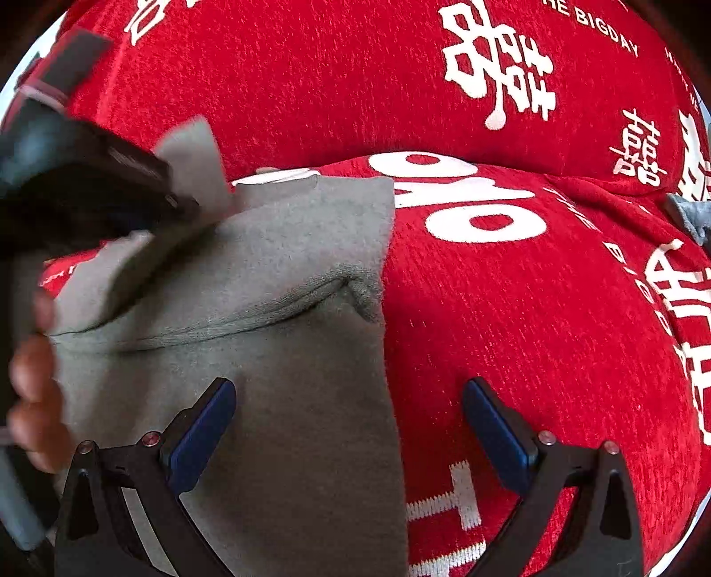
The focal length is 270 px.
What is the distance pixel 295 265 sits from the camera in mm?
152

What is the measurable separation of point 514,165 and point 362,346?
35.3cm

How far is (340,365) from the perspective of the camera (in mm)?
116

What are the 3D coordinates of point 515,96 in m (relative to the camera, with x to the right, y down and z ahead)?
(0.200, -0.248, 0.211)

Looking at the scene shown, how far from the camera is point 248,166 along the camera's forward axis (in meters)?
0.30

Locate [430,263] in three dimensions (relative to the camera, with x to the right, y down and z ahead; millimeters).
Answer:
(52, -25, 169)

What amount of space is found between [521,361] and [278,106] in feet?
1.05

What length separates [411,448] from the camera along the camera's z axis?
0.329 feet

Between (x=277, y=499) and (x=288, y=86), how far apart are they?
1.121 ft

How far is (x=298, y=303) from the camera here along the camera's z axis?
0.13 meters

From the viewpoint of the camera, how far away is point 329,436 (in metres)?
0.10

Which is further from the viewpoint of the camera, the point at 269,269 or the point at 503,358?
the point at 269,269

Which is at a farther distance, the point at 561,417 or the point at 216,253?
the point at 216,253

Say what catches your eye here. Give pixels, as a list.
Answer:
- lifted cuff (196, 156)

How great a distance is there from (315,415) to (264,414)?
23 mm

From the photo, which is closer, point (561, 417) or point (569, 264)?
point (561, 417)

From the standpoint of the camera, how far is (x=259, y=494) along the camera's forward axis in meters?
0.09

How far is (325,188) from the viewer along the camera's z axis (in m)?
0.23
